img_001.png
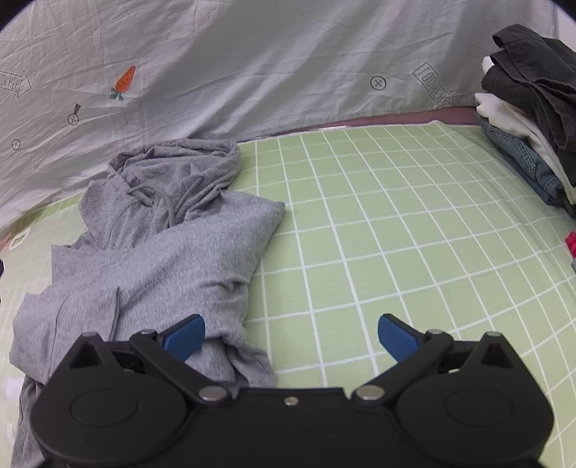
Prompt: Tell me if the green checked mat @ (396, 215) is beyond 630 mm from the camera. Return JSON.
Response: {"value": false}

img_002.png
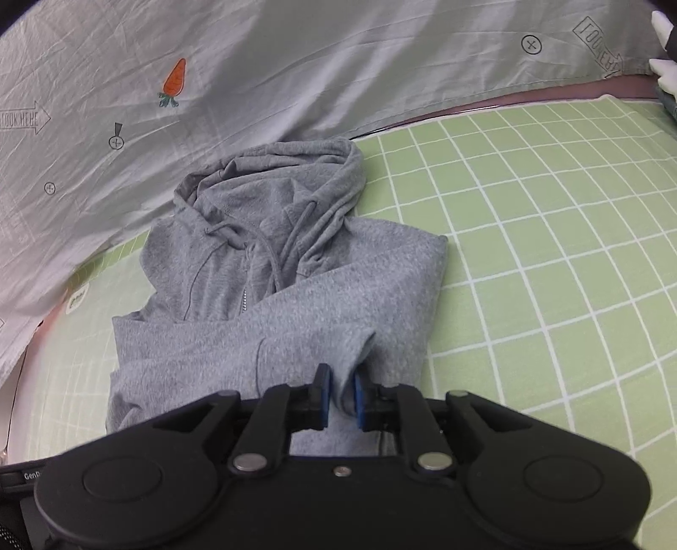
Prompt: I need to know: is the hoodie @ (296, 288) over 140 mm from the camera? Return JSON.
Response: {"value": true}

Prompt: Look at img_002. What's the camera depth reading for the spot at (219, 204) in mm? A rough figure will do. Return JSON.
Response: {"value_mm": 304}

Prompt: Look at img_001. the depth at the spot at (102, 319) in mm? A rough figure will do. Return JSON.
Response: {"value_mm": 180}

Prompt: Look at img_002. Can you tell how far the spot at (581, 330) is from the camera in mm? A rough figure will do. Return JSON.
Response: {"value_mm": 156}

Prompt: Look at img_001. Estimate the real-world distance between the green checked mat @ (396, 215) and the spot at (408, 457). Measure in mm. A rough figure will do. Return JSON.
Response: {"value_mm": 270}

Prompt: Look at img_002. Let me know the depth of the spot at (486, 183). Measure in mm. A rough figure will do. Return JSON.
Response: {"value_mm": 247}

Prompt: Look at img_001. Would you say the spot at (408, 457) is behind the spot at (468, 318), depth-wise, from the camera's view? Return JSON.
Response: {"value": false}

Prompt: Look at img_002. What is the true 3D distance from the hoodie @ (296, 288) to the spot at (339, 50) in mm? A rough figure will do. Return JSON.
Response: {"value_mm": 289}

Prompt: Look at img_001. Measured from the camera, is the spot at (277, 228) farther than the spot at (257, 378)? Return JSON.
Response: {"value": true}

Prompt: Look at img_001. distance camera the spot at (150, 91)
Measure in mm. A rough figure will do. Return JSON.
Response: {"value_mm": 354}

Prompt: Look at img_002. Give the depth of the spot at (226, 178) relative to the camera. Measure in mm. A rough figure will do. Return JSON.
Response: {"value_mm": 372}

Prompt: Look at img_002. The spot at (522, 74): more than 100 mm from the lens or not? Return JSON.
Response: {"value": true}

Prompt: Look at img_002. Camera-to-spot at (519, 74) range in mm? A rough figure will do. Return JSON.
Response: {"value_mm": 274}

